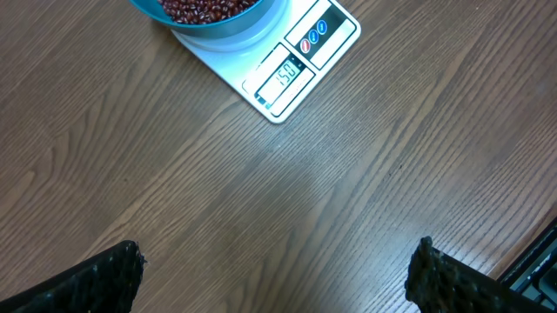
How far should the end effector advance along its axis to be level with the bowl seen at <231, 31>?
Answer: 0.233 m
Compute the distance between the fingertips and the scale seen at <326, 39>.
Answer: 0.288 m
Shift the hand to face the bowl seen at <231, 31>: how much over and up or down?
Answer: 0.047 m left, then 0.061 m up
